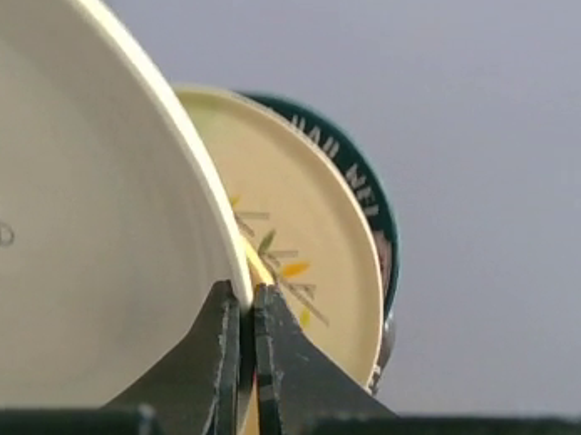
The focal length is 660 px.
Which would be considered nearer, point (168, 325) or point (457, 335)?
point (168, 325)

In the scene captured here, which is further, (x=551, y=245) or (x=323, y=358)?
(x=551, y=245)

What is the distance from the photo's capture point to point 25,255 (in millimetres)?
171

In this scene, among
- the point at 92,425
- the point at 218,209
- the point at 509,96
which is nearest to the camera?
the point at 92,425

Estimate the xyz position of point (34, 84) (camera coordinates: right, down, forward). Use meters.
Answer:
(-0.057, -0.030, 0.143)

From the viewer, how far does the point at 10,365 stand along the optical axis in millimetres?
190

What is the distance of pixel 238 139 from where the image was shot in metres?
0.313

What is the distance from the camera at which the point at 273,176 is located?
1.020 feet

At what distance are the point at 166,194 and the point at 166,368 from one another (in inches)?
2.27

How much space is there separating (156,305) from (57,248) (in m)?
0.030

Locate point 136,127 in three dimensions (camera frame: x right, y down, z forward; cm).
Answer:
(-3.2, -1.9, 13.5)

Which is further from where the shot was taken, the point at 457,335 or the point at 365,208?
the point at 457,335

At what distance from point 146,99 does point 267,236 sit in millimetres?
195

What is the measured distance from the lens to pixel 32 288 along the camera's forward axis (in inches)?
6.93

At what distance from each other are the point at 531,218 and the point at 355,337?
0.399 meters

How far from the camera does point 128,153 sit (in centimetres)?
14.3

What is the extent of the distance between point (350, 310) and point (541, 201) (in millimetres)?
397

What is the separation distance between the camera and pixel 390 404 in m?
0.762

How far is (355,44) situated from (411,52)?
5.5 cm

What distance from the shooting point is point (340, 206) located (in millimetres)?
303

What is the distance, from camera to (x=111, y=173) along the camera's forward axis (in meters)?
0.150

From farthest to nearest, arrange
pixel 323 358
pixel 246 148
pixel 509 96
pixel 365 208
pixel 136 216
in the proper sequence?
pixel 509 96, pixel 365 208, pixel 246 148, pixel 136 216, pixel 323 358

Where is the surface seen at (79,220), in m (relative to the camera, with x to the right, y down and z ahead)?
(-0.053, 0.001, 0.161)
